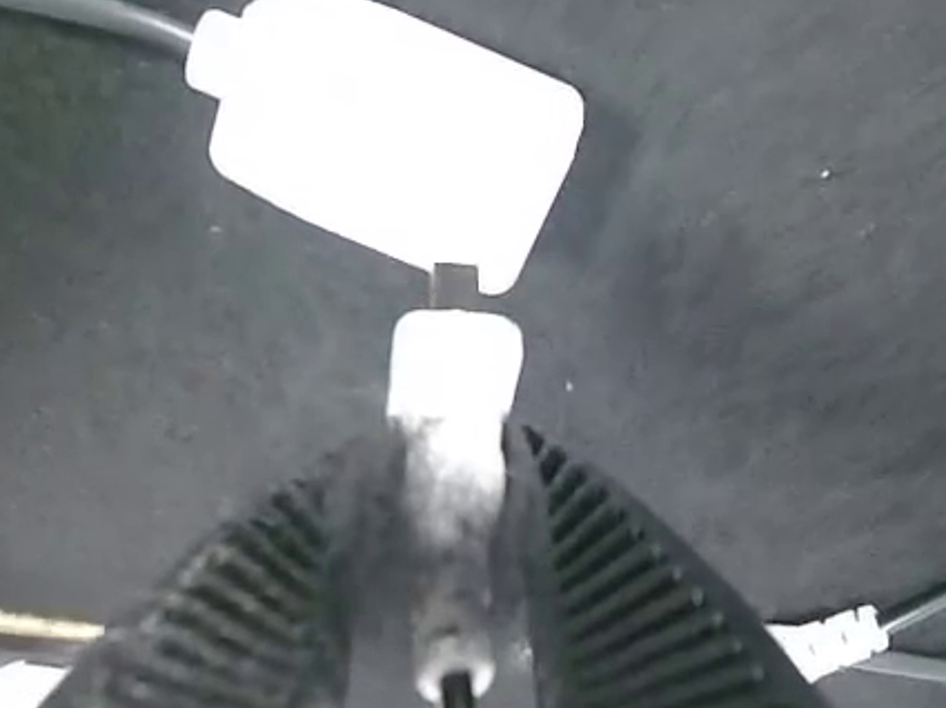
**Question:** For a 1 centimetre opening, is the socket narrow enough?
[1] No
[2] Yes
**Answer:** 1

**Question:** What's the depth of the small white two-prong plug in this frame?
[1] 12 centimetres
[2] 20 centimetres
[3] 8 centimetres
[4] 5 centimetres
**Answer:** 1

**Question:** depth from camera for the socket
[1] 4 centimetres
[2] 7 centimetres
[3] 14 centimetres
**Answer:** 3

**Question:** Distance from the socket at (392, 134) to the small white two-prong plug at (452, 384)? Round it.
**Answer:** 4 centimetres

